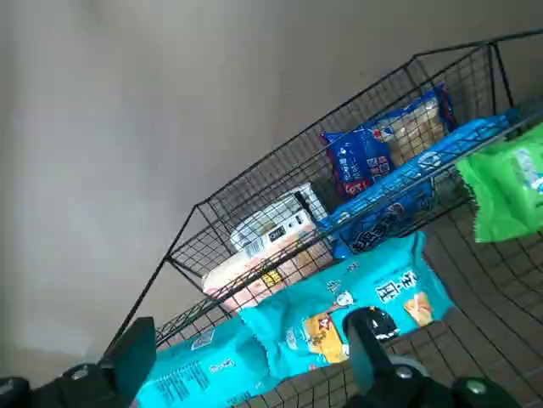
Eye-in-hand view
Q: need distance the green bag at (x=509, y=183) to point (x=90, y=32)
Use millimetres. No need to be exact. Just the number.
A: 676
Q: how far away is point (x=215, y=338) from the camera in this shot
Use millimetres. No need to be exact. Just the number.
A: 215
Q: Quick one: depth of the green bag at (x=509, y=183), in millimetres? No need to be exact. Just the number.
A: 168
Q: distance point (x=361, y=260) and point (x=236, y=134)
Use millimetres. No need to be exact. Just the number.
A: 417
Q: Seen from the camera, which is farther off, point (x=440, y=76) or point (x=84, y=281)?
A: point (x=84, y=281)
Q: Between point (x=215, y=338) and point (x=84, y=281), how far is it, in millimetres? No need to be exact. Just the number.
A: 560
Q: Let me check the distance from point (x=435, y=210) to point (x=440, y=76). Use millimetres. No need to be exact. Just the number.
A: 264
